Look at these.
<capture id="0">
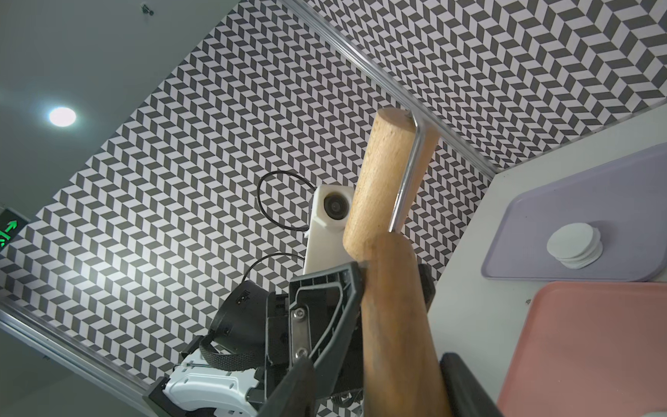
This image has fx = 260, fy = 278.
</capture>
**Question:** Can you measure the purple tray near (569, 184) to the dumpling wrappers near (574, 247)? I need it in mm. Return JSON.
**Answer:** {"estimate_mm": 199}

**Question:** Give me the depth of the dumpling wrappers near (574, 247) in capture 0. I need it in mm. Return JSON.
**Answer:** {"estimate_mm": 346}

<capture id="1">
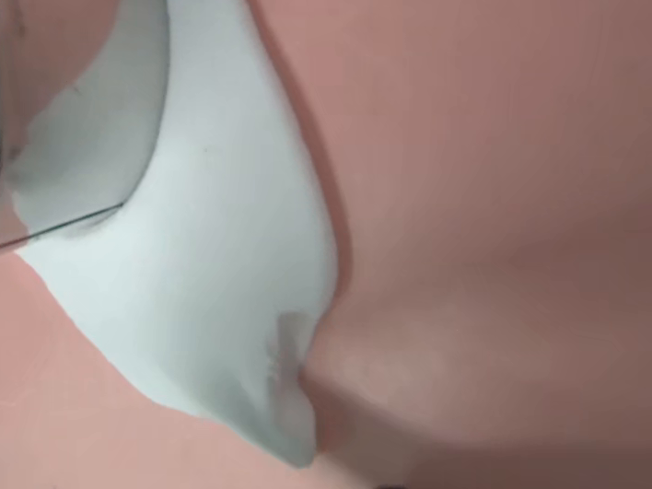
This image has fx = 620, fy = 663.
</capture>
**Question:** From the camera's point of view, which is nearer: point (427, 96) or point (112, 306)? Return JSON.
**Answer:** {"estimate": "point (427, 96)"}

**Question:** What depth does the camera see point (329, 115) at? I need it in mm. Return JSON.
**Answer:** {"estimate_mm": 90}

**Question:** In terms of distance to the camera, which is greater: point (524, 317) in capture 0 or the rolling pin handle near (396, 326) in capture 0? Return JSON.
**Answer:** {"estimate": "point (524, 317) in capture 0"}

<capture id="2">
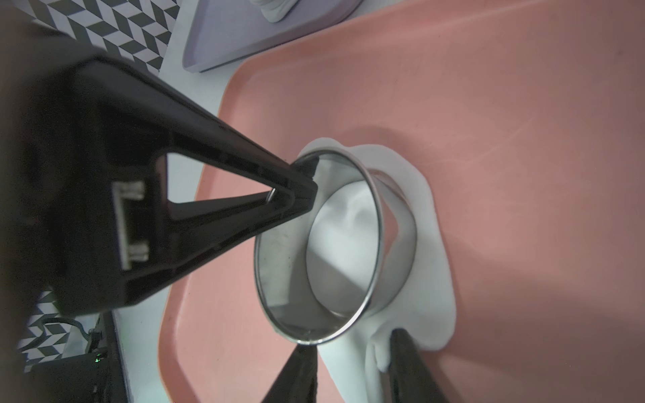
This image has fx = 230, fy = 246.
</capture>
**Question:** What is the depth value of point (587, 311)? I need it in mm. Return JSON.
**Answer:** {"estimate_mm": 66}

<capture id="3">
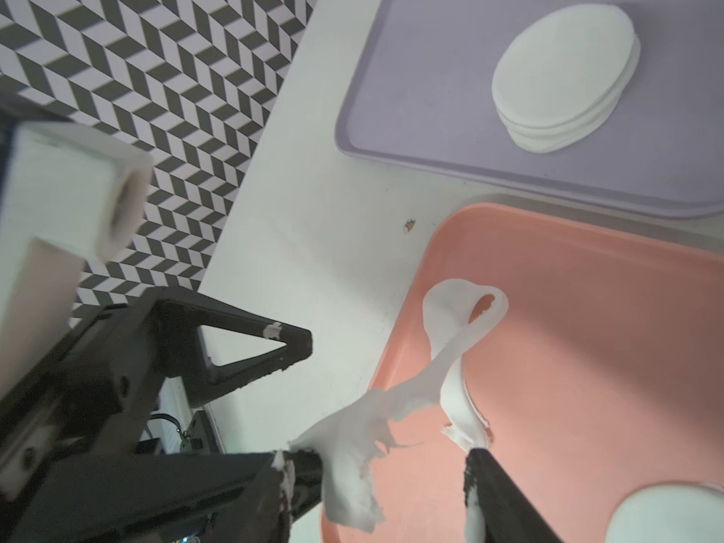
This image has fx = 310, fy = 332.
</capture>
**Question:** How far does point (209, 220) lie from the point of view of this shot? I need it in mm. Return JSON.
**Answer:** {"estimate_mm": 526}

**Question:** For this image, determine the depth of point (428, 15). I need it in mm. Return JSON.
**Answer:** {"estimate_mm": 283}

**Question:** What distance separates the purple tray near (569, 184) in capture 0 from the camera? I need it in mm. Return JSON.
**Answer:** {"estimate_mm": 473}

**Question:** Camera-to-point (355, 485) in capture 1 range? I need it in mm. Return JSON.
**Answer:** {"estimate_mm": 110}

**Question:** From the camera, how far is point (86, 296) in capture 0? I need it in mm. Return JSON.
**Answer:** {"estimate_mm": 669}

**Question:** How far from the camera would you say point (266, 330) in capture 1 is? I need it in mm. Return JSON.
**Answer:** {"estimate_mm": 104}

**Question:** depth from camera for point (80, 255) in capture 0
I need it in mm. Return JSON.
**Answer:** {"estimate_mm": 676}

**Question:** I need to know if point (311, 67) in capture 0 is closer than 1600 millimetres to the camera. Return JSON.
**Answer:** {"estimate": true}

